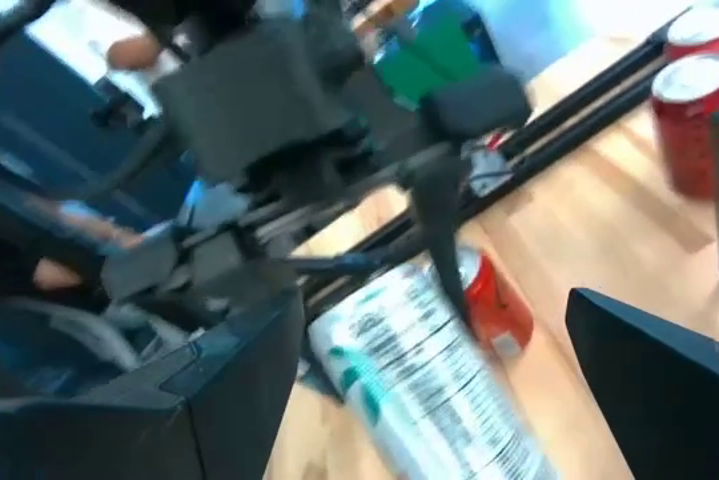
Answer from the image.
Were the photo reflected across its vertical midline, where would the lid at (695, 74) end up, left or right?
left

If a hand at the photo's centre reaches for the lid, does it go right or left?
right

